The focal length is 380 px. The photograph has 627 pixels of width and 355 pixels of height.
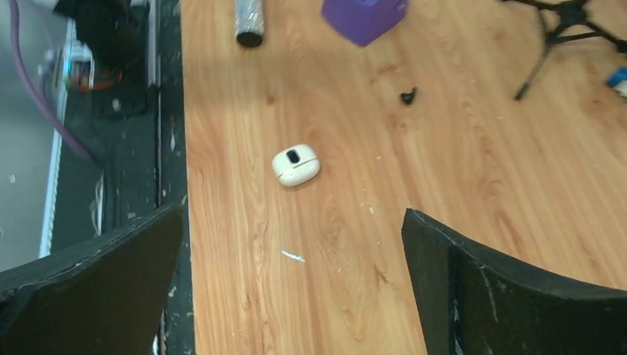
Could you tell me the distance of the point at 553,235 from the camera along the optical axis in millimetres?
434

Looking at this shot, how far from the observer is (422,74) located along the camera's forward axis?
522 mm

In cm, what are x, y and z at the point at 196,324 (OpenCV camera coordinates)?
(-12.2, 15.2, 38.8)

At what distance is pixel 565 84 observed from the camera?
1.703 ft

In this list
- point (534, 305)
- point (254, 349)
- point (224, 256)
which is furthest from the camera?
point (224, 256)

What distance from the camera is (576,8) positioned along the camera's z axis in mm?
476

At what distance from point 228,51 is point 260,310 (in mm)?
356

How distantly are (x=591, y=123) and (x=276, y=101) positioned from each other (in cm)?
41.8

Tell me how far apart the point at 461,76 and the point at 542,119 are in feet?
0.39

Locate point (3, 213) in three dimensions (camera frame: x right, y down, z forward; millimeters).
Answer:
(-363, 42, 428)

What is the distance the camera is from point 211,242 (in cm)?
42.2

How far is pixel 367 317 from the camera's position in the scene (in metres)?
0.40

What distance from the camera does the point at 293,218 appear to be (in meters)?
0.44

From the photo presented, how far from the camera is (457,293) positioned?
0.312ft

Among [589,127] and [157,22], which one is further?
[157,22]

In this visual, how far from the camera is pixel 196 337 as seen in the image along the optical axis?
15.08 inches

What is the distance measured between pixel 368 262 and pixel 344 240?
35mm

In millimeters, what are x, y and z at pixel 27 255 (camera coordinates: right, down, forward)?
(-320, 87, 410)

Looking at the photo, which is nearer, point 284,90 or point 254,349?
point 254,349

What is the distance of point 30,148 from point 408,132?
19.01 inches

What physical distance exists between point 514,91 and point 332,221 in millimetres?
315

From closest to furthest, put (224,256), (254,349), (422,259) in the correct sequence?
(422,259) → (254,349) → (224,256)

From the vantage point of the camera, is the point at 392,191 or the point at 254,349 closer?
the point at 254,349
